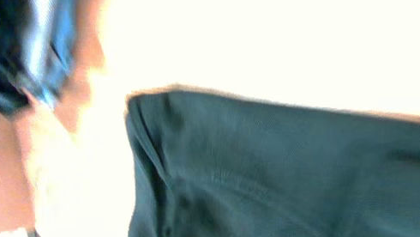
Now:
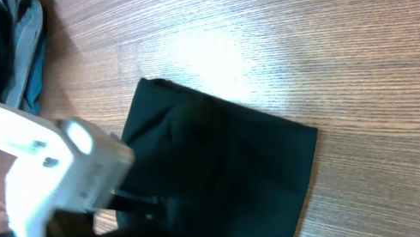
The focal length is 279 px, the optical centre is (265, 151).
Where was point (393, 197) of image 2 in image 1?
out of view
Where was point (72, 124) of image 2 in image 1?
moved
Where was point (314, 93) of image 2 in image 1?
out of view
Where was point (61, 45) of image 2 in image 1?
out of view
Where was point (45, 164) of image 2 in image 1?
moved
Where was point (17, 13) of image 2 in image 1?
out of view
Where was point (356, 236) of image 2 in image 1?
out of view
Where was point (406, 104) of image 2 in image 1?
out of view
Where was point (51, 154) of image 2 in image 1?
moved
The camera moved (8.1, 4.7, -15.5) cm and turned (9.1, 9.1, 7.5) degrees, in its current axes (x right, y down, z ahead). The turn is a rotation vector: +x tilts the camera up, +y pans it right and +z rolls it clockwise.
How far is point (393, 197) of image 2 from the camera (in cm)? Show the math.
Match in image 1: out of view, so can't triangulate
Depth by eye ~ 22.1 cm
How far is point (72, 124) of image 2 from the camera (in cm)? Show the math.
Match in image 1: it moved, so can't triangulate
Depth by eye ~ 14.4 cm
